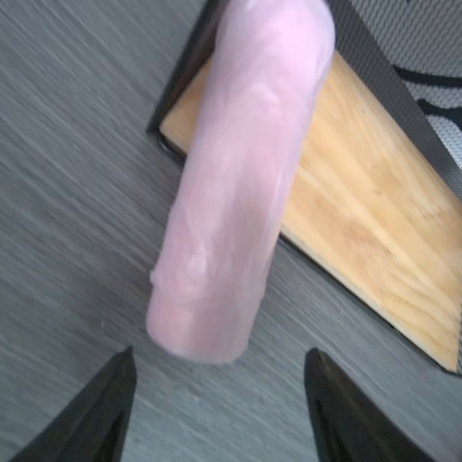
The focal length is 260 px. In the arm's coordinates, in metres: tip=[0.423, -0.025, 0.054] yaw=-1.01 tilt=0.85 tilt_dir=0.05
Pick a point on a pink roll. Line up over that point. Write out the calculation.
Pink roll: pixel (276, 35)
Where the gripper would land: (181, 350)
Gap right in the image: about 0.008 m
Gap up in the image: about 0.112 m
Image right, in the arm's axes = (cos(yaw), sin(yaw)) = (cos(-1.01), sin(-1.01)) = (0.532, -0.847)
Image up, in the arm's axes = (-sin(yaw), cos(yaw)) = (0.847, 0.532)
Move = gap right * image right + gap up * image up = 0.008 * (0.532, -0.847) + 0.112 * (0.847, 0.532) = (0.099, 0.053) m
Target = tip + move = (0.423, -0.025) + (0.099, 0.053) = (0.522, 0.028) m
Distance to move = sqrt(0.099^2 + 0.053^2) = 0.112 m
Lined up already (within 0.02 m)? 0.112 >= 0.02, so no
